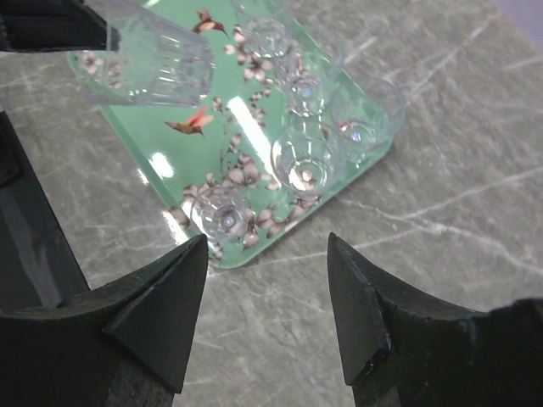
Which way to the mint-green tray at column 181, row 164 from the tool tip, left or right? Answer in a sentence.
To reach the mint-green tray at column 181, row 164, the hand has to go left.

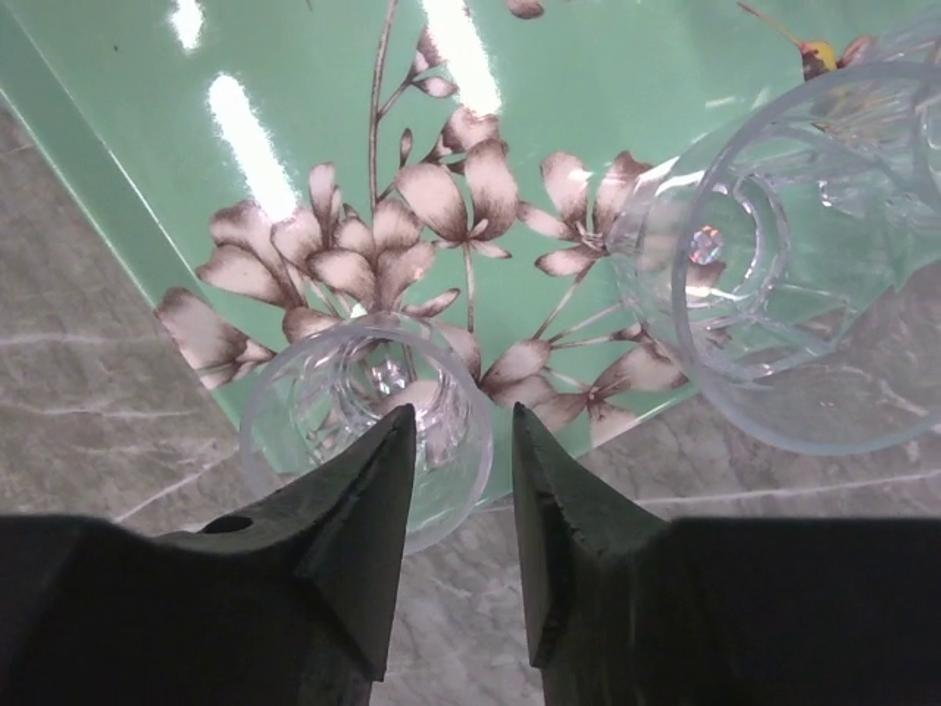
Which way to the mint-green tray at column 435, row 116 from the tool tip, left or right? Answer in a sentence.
To reach the mint-green tray at column 435, row 116, the hand has to go left.

